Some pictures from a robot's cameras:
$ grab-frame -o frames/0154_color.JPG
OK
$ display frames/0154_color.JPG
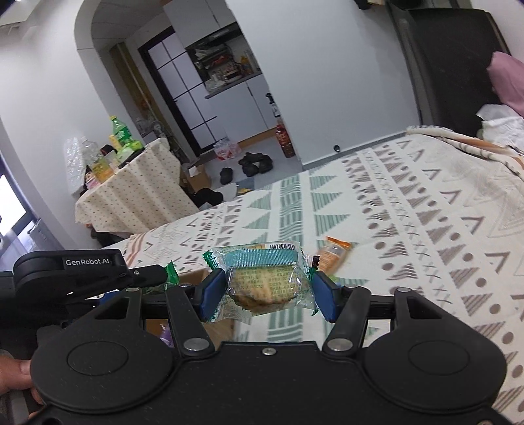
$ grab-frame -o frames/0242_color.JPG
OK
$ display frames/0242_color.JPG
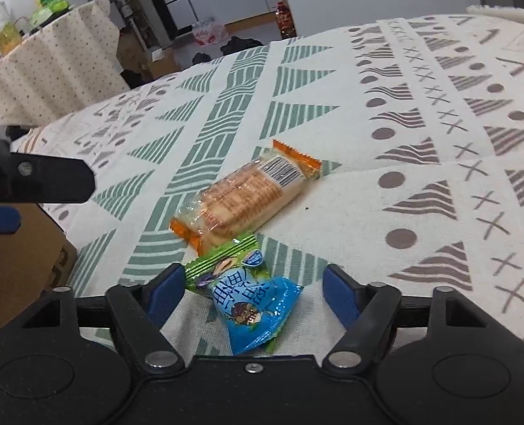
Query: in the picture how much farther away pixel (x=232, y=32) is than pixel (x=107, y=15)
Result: About 59.2 inches
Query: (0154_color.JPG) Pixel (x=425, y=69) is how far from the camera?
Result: About 18.9 inches
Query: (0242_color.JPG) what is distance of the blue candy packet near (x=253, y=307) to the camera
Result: About 5.7 inches
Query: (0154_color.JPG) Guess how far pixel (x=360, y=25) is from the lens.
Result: About 42.1 inches
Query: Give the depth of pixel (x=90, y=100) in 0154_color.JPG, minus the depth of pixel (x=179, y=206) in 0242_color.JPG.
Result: 43.7 inches
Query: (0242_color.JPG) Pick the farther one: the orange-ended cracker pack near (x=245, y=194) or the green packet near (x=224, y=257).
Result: The orange-ended cracker pack
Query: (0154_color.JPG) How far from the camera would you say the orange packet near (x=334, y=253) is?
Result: About 14.7 inches
